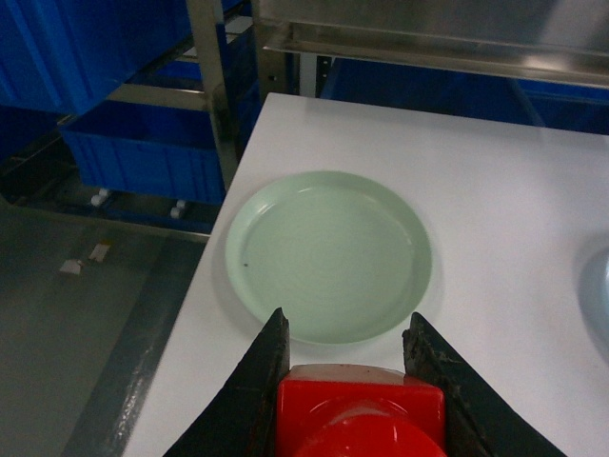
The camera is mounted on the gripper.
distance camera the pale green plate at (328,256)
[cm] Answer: Roughly 34.6 centimetres.
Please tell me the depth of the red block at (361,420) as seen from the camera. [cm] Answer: Roughly 6.4 centimetres.
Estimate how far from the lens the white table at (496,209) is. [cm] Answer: Roughly 39.1 centimetres.
